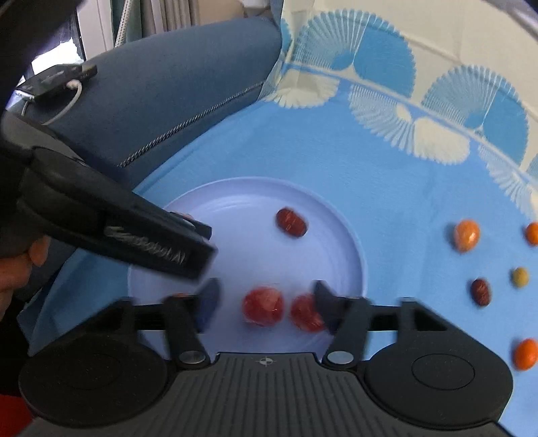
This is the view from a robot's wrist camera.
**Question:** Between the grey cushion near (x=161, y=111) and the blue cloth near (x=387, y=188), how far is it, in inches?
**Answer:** 12.2 inches

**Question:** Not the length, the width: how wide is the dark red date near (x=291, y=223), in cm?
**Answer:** 2.3 centimeters

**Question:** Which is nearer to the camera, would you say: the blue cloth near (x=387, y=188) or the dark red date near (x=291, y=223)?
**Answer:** The dark red date

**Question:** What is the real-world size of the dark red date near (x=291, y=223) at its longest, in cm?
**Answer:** 3.5 centimeters

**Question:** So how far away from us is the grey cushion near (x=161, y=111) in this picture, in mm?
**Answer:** 280 millimeters

